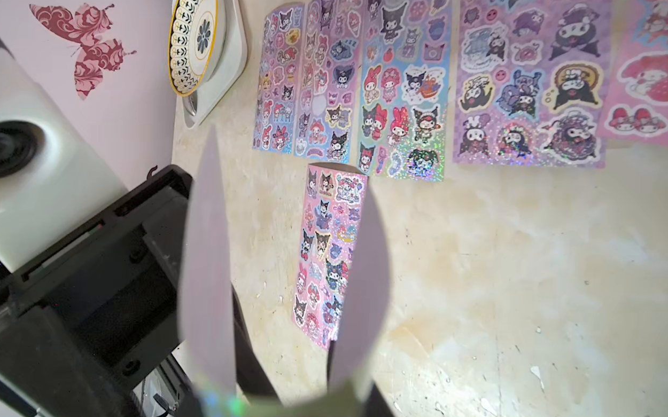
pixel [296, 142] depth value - 41.2 cm
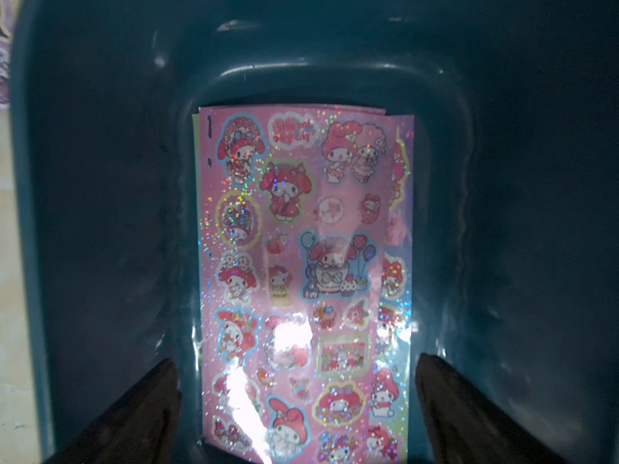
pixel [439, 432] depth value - 9.3 cm
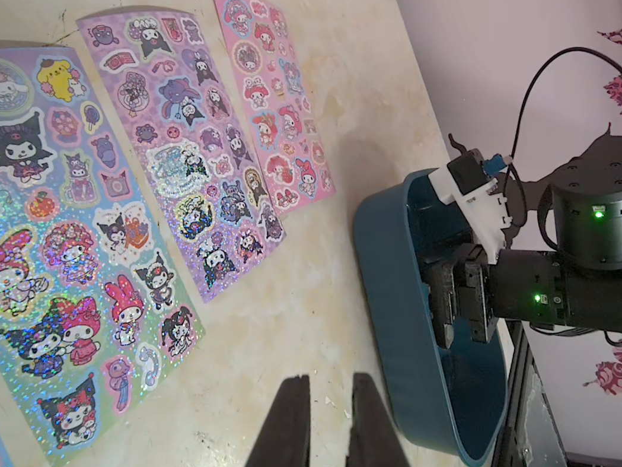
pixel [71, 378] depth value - 19.2 cm
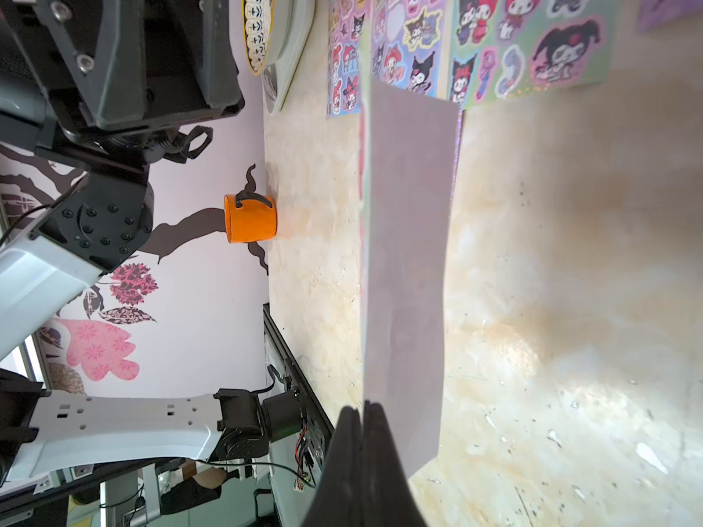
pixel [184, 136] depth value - 23.1 cm
